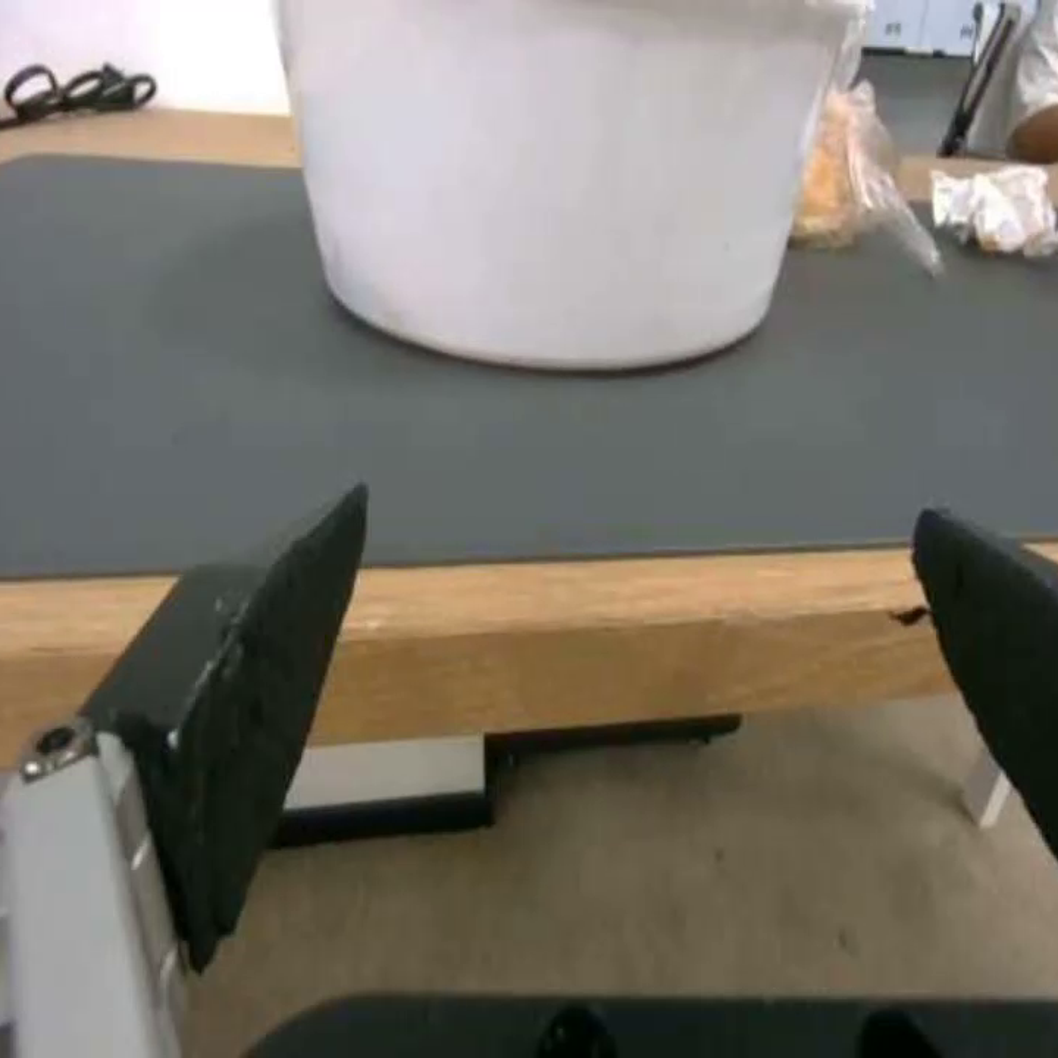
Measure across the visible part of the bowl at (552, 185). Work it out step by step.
Actual size ≈ 16.9 cm
Edge pixels: (306, 185), (800, 185)
Size in the image = 800 - 306 = 494 px
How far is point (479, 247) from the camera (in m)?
0.215
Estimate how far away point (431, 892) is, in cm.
101.1
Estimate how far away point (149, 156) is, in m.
0.466
